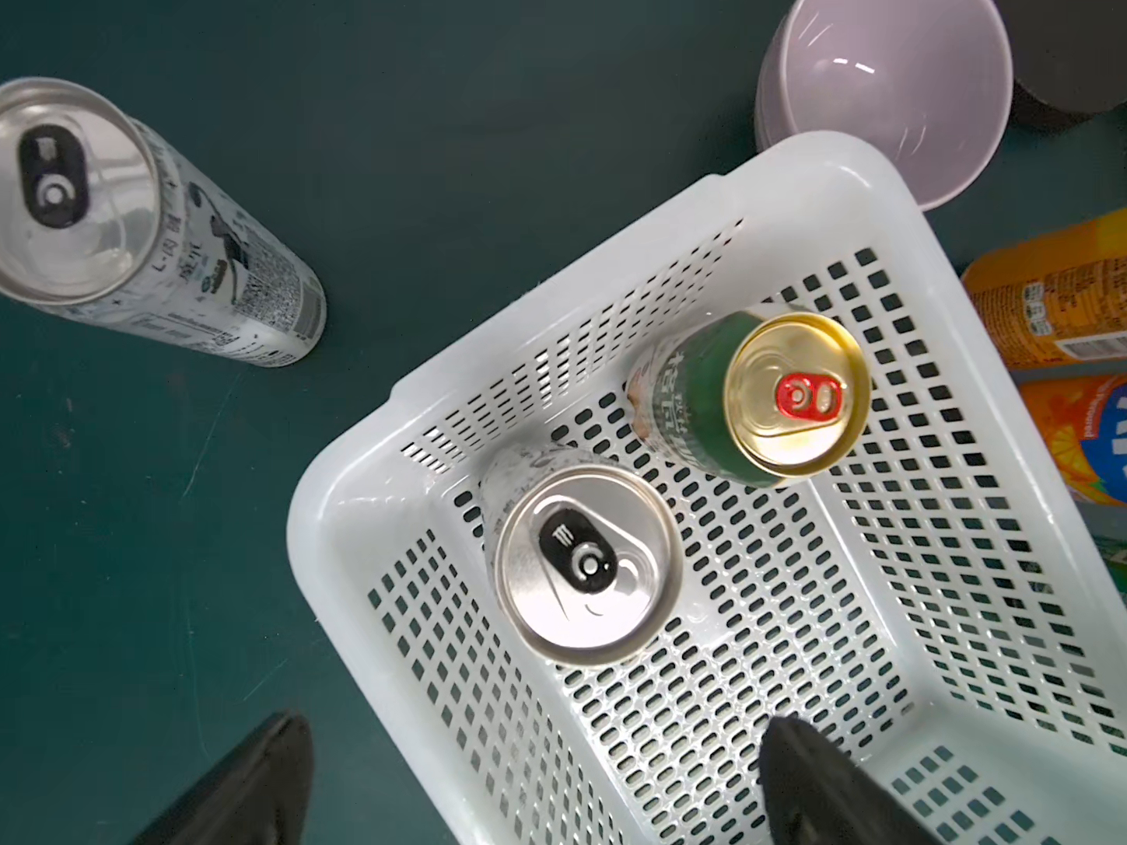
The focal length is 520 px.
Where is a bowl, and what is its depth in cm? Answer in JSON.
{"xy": [895, 72], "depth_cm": 25.9}
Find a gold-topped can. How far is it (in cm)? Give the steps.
Location: (750, 393)
Edges: (727, 315), (775, 484)
Size in the image = √((775 - 727)² + (484 - 315)²) = 176 px
Physical size ≈ 5.9 cm
Depth = focal length × physical size / size in the image = 520 × 5.9 / 176 = 17.4 cm
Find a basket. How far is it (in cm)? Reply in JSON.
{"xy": [900, 604], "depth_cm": 28.9}
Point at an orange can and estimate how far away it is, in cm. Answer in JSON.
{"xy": [1097, 280], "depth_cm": 22.3}
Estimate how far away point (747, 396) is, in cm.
18.2
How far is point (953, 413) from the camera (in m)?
0.21
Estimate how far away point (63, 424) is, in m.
0.27
